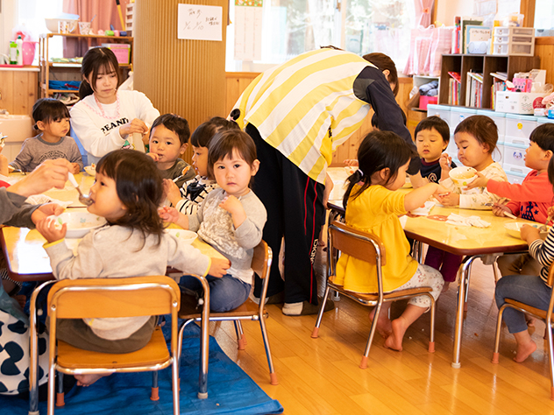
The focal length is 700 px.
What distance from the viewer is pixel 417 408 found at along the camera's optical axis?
7.68 feet

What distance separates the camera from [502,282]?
2.66m

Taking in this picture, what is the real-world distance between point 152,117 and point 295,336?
151cm

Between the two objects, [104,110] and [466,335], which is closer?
[466,335]

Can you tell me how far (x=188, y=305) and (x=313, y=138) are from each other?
102 centimetres

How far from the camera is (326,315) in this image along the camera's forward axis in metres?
3.26

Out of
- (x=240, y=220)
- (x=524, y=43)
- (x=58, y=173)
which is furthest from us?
(x=524, y=43)

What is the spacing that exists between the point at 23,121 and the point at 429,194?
15.6ft

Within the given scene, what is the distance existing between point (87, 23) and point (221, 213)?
15.6 feet

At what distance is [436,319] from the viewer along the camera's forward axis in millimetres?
3276

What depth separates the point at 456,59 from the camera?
729 centimetres

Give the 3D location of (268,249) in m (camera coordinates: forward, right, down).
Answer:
(2.30, -0.03, 0.14)

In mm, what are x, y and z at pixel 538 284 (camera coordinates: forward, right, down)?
(2528, 934, 277)

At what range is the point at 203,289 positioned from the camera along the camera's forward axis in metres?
2.03

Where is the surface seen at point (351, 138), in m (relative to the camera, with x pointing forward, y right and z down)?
(8.25, 0.88, -0.81)

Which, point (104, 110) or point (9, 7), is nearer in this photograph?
point (104, 110)

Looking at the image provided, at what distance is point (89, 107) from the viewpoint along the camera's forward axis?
364 cm

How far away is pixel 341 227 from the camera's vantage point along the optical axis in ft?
8.81

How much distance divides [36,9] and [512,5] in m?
4.67

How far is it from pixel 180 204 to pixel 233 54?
211 inches

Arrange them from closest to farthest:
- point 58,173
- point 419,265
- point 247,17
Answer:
point 58,173 < point 419,265 < point 247,17

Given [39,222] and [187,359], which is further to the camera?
[187,359]

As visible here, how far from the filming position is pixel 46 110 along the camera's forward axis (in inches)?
139
